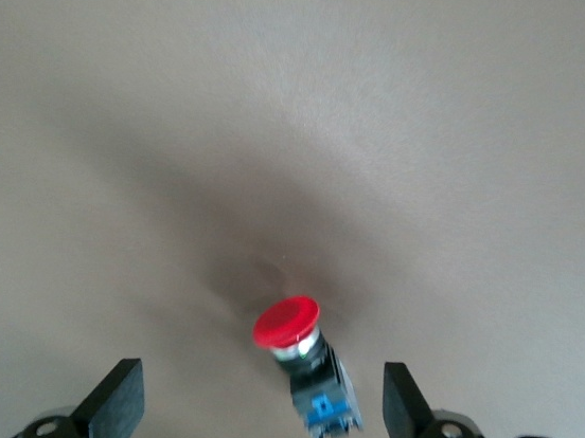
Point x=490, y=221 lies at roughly 23.3 cm from the camera.
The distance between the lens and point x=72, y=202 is 23.6 cm.
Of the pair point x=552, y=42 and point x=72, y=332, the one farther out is point x=72, y=332.
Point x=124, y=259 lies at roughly 24.2 cm from the camera.
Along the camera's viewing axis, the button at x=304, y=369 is 21.8 cm out.
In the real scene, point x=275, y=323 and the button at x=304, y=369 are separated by 3.0 cm, point to point.
